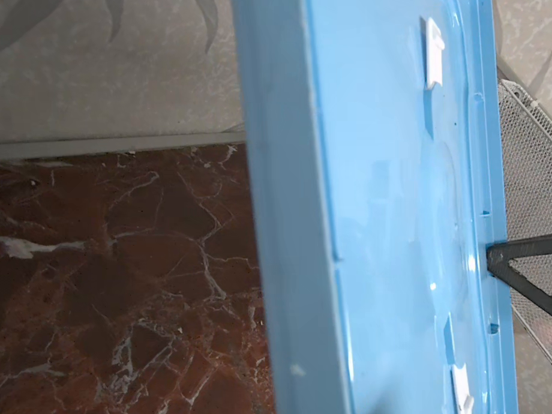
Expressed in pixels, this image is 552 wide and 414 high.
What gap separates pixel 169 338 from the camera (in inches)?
18.74

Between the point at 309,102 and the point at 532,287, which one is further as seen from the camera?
the point at 532,287

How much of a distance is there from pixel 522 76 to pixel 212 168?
490 mm

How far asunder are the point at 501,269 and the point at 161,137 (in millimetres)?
538

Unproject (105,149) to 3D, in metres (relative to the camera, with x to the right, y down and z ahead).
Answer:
(-0.212, -0.069, 0.604)

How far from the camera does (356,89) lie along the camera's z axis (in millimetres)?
94

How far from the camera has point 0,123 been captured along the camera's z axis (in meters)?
0.534

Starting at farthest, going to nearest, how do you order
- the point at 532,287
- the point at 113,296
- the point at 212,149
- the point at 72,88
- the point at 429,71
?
1. the point at 212,149
2. the point at 72,88
3. the point at 113,296
4. the point at 532,287
5. the point at 429,71

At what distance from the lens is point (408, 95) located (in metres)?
0.133

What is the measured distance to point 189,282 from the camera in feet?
1.739

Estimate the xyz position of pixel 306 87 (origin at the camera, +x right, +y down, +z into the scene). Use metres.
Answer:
(0.006, -0.019, 0.070)

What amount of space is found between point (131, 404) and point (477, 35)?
0.423 meters

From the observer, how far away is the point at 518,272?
9.80 inches

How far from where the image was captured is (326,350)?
0.234ft

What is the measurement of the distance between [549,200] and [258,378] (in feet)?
1.454

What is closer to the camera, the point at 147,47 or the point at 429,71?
the point at 429,71

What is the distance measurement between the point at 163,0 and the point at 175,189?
218mm

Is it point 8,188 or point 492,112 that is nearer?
point 492,112

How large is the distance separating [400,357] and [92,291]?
424 mm

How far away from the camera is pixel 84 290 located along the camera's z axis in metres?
0.468

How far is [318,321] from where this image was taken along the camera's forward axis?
0.236 ft

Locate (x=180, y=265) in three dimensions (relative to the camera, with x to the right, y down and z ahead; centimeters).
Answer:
(-11.1, 6.9, 53.7)

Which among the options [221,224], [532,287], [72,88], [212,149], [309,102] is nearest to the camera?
[309,102]
